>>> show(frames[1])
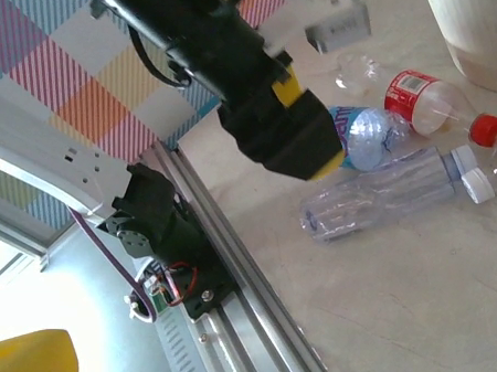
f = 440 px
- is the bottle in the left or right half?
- Right
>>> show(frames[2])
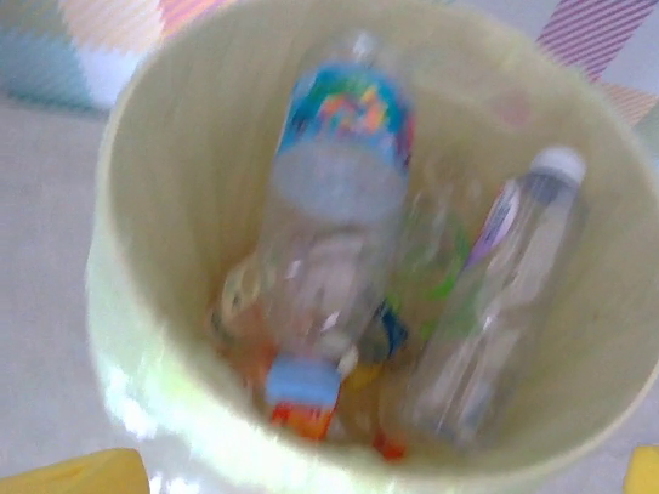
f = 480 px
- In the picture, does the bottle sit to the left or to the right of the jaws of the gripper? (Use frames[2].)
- Right
